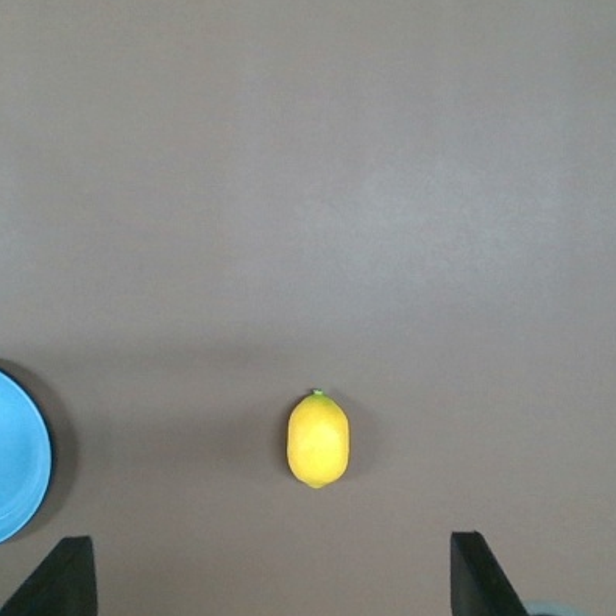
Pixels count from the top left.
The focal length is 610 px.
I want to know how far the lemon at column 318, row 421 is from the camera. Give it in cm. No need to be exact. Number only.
56
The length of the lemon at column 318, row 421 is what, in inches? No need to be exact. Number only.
4
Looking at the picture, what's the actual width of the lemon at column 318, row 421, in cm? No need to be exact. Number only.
6
